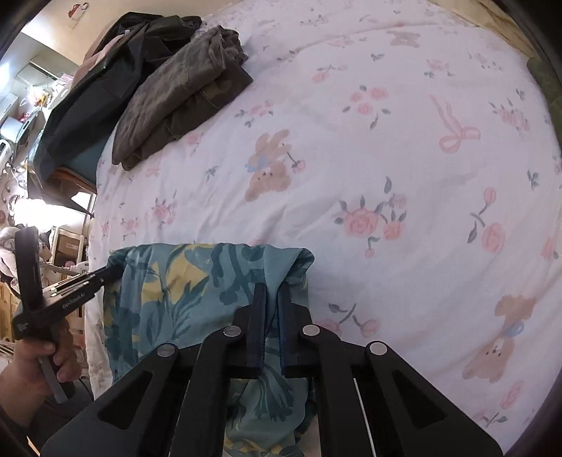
Pixel (287, 125) and pixel (109, 176): which one is nearer to the camera?
Answer: pixel (287, 125)
Camera distance of pixel (402, 337)? I need it in cm.
Answer: 10.6 cm
How much distance separates the camera from pixel (134, 77)? I need it in cm.
Answer: 55.1 cm
Need depth of pixel (228, 357) from the camera. I need it in cm.
Answer: 6.4 cm
